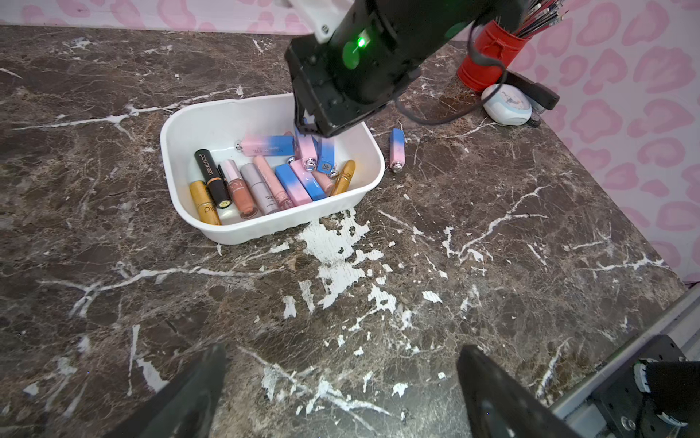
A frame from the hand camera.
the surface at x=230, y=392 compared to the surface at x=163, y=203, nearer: The surface at x=230, y=392
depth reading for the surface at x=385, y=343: 284 mm
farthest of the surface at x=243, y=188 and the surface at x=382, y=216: The surface at x=382, y=216
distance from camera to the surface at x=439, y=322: 310 mm
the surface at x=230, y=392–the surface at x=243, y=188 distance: 204 mm
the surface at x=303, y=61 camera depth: 181 mm
